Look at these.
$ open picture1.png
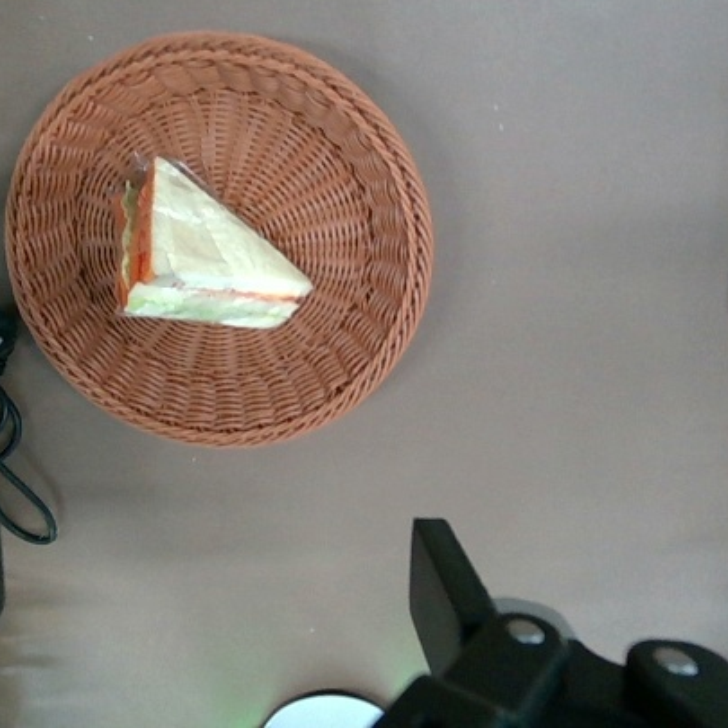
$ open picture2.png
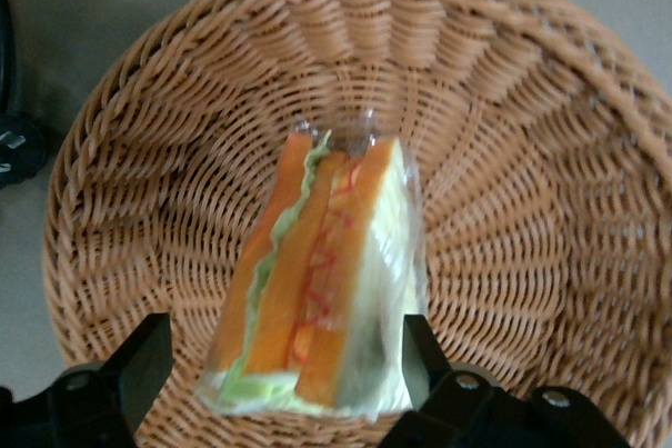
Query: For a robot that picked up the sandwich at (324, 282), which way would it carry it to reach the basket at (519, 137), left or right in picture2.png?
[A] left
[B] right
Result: [B] right
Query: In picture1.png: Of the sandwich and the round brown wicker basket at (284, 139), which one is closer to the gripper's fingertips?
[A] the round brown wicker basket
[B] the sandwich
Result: [B] the sandwich
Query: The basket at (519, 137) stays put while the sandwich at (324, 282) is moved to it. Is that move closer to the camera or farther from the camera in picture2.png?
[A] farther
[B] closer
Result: [A] farther
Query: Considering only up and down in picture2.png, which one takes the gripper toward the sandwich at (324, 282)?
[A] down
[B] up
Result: [B] up
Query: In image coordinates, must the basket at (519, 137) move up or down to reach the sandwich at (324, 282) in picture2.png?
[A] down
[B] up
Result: [A] down
